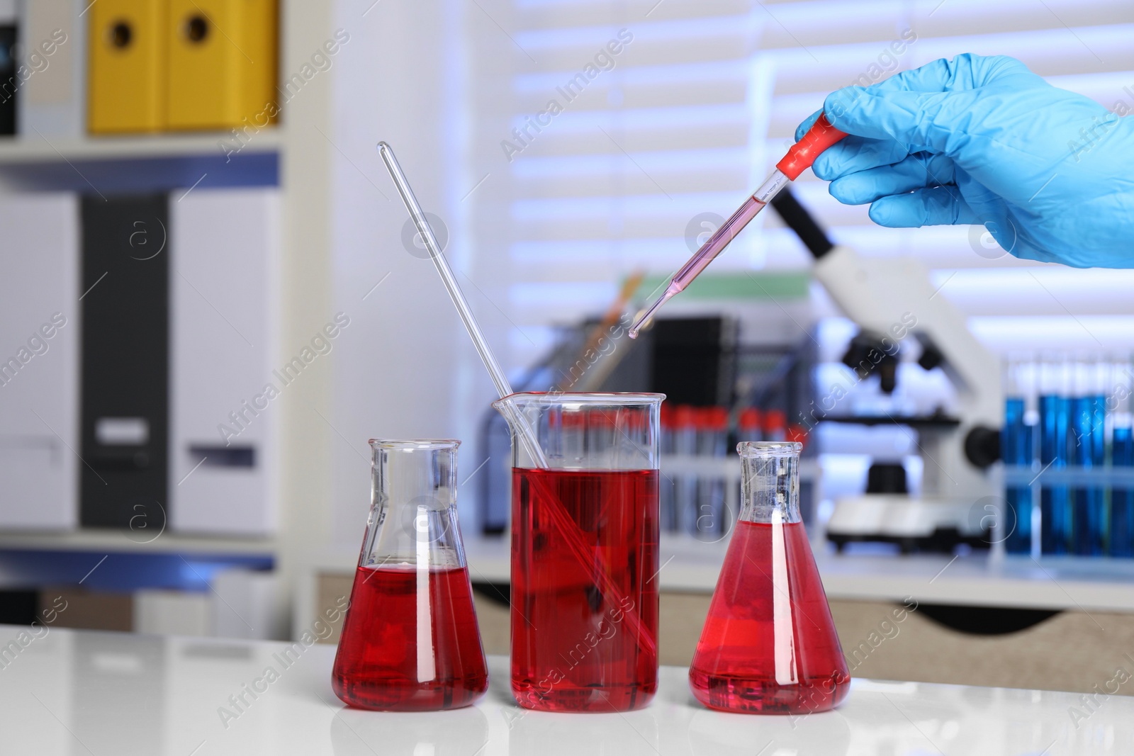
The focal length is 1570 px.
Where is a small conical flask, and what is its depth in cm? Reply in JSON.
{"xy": [411, 589], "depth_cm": 65.2}
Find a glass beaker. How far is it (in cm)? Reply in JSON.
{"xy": [583, 550], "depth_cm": 64.3}
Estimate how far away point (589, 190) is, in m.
1.74
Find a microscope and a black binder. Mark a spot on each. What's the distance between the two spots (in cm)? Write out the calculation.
Microscope: pixel (938, 434), depth: about 138.9 cm
Black binder: pixel (124, 360), depth: about 137.9 cm
Difference in the image plane: about 72.3 cm
Depth difference = 138.9 - 137.9 = 1.0 cm
Straight-line distance = sqrt(difference in the image plane^2 + depth difference^2) = sqrt(72.3^2 + 1.0^2) = 72.3 cm
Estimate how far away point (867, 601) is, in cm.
121.2
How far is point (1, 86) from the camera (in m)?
1.49
